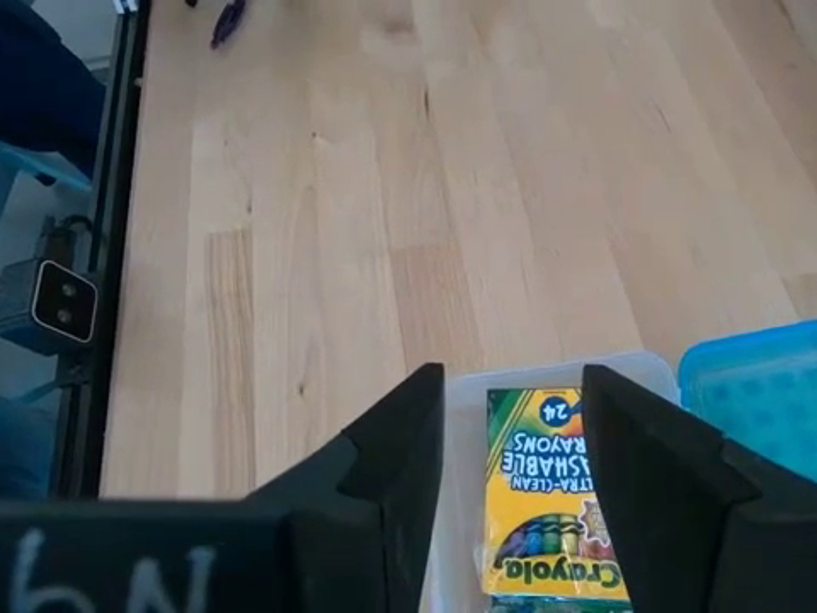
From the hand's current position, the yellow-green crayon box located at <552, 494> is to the right.
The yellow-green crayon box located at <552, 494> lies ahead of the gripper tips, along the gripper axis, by 11.7 cm.
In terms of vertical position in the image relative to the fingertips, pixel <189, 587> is further down.
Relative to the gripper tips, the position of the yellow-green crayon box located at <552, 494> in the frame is lower.
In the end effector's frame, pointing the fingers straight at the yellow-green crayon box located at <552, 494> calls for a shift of 3.4 cm to the right and 11.8 cm down.
